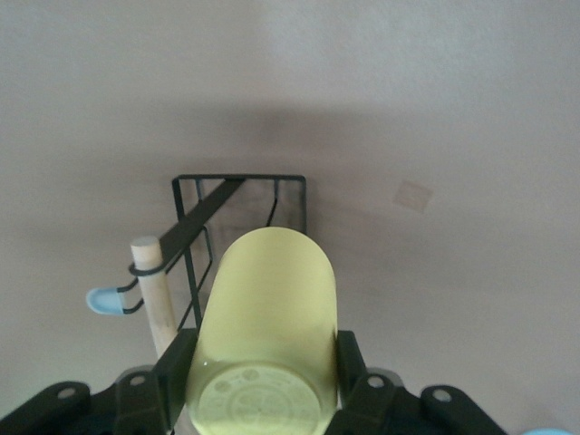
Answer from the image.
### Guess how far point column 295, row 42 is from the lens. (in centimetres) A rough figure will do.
29 cm.

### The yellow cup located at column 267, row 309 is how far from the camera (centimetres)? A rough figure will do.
14 cm.

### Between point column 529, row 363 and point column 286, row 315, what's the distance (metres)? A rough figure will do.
0.37 m.

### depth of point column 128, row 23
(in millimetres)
300 mm.

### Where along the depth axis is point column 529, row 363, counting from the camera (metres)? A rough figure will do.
0.37 m.

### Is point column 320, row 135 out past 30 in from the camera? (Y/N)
N.

